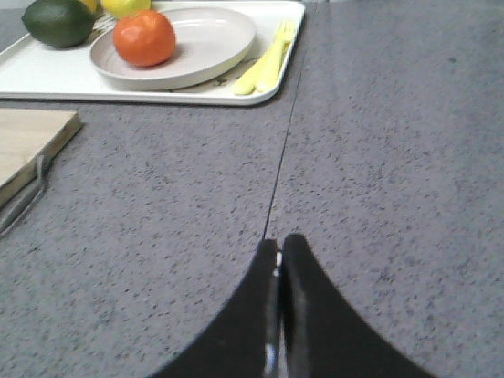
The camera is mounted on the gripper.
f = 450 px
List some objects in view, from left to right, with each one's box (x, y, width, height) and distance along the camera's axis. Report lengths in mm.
- white plate: [90, 7, 166, 83], 596 mm
- red tomato: [113, 10, 63, 57], 506 mm
- yellow plastic utensil: [256, 20, 40, 72], 495 mm

